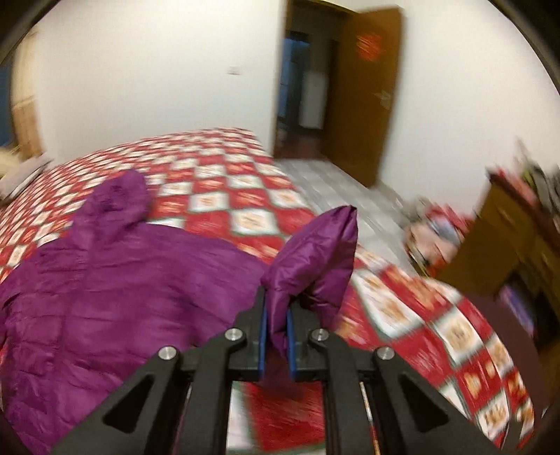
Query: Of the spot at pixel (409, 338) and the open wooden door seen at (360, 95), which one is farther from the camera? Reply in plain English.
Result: Between the open wooden door seen at (360, 95) and the spot at pixel (409, 338), the one lying at greater depth is the open wooden door seen at (360, 95).
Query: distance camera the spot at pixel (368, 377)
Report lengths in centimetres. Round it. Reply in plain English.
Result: The spot at pixel (368, 377) is at a depth of 6 centimetres.
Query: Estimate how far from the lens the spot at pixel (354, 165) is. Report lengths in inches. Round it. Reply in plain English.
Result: The distance between the lens and the spot at pixel (354, 165) is 86 inches.
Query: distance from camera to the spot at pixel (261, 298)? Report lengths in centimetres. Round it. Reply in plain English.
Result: The spot at pixel (261, 298) is at a depth of 10 centimetres.
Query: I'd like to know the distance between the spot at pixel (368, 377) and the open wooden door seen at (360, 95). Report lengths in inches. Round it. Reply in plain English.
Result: Straight-line distance, the spot at pixel (368, 377) to the open wooden door seen at (360, 95): 96 inches.
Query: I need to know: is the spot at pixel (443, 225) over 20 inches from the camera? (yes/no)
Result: Yes
